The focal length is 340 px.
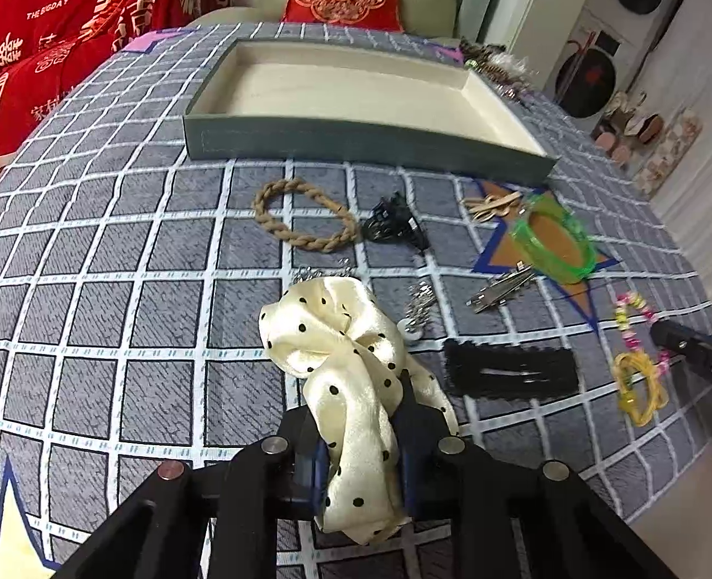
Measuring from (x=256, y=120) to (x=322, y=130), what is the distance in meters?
0.04

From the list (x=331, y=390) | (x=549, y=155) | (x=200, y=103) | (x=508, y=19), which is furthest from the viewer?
(x=508, y=19)

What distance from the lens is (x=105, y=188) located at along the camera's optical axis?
18.0cm

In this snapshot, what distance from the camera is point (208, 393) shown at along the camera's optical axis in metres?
0.13

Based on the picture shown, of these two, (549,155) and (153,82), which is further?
(153,82)

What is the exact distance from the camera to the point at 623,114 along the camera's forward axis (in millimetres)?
1482

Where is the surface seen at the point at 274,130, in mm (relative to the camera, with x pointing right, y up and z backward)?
(-53, 102, -199)

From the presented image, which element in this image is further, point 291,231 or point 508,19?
point 508,19

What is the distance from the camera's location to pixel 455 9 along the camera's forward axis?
1.01m

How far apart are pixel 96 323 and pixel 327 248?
0.13 metres

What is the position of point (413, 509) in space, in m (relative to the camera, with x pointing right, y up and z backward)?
(0.012, -0.046, -0.060)

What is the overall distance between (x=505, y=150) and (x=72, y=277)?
0.30 meters

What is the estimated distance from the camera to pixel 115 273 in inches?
5.88

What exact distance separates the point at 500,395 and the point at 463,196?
14.5 centimetres

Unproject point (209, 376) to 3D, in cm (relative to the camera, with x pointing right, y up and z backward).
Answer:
(-6.2, -3.7, -13.2)

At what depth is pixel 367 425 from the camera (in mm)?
76

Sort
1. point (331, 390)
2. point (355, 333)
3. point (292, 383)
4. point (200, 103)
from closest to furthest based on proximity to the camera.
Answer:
point (331, 390)
point (355, 333)
point (292, 383)
point (200, 103)

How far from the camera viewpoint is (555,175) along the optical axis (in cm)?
29.6

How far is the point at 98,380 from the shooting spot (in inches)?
4.63

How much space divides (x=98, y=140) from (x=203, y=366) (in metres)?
0.23

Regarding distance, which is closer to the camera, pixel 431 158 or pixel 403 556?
pixel 403 556

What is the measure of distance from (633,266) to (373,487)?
1.030ft

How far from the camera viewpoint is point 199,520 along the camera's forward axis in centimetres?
5.9
